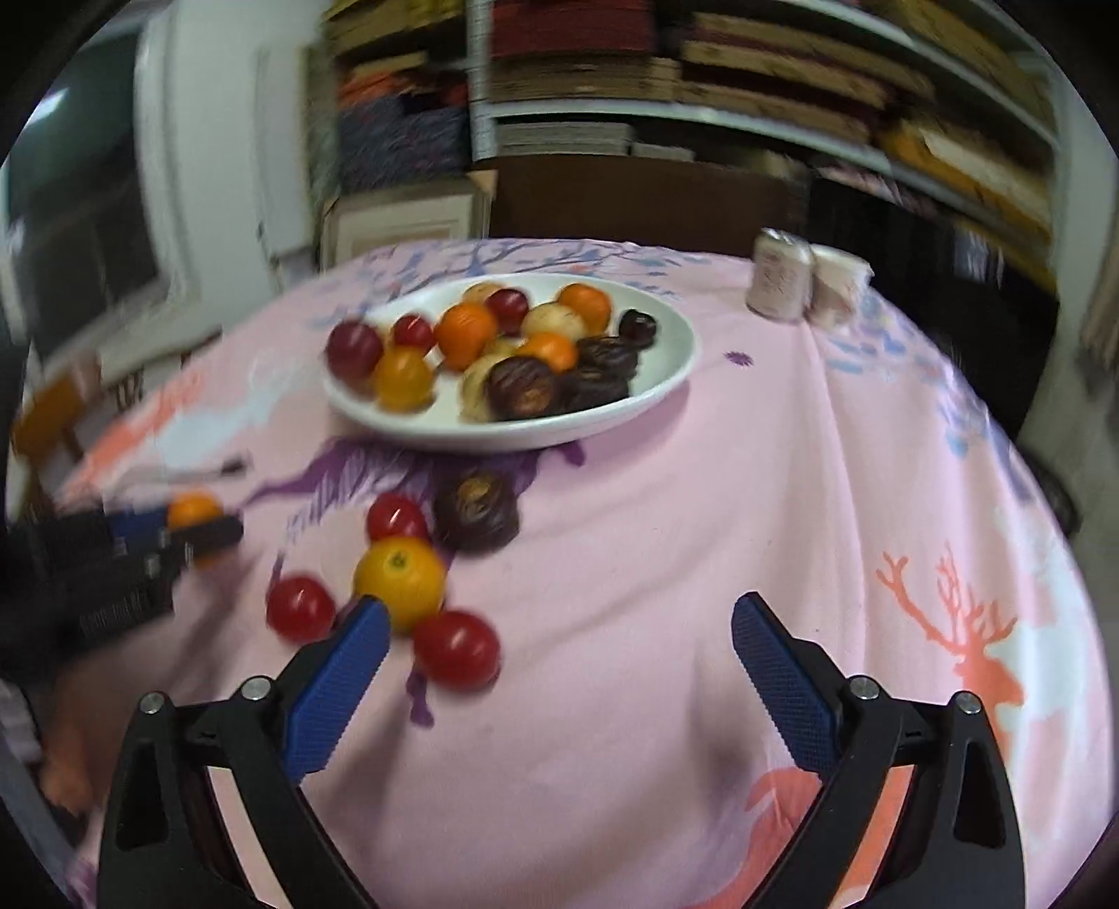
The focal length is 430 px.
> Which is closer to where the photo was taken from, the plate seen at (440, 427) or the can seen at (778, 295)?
Looks like the plate.
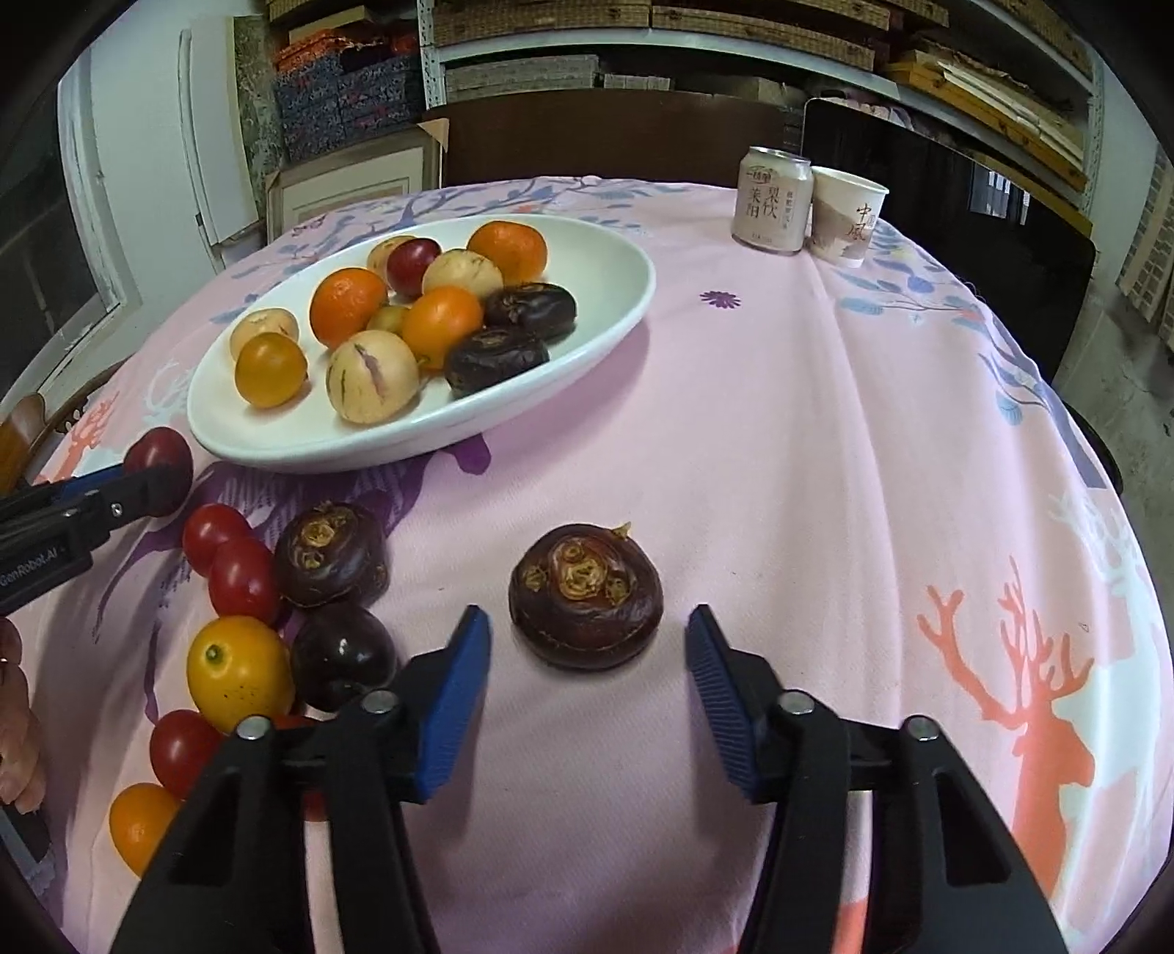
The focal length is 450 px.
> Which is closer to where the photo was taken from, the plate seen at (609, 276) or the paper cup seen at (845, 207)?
Looks like the plate.
